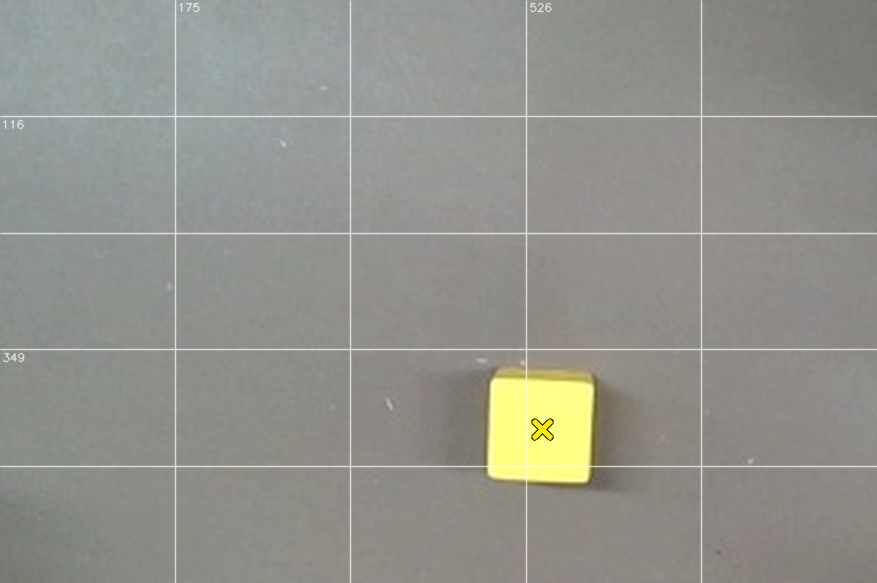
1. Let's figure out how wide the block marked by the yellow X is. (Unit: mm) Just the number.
50
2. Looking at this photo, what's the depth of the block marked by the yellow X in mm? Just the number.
526
